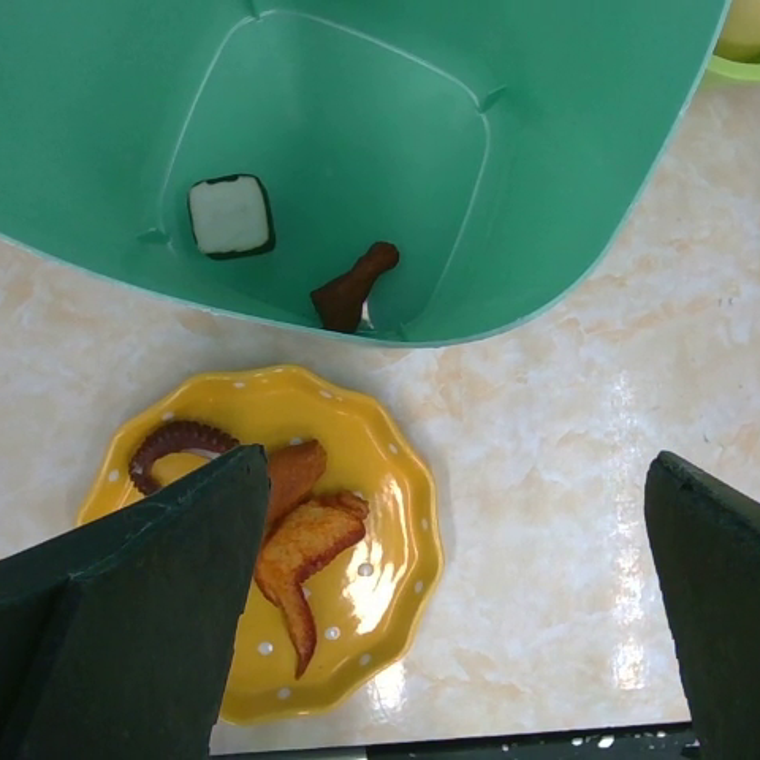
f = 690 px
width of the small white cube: 43 mm
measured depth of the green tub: 408 mm
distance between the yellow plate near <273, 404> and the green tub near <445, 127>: 192 mm
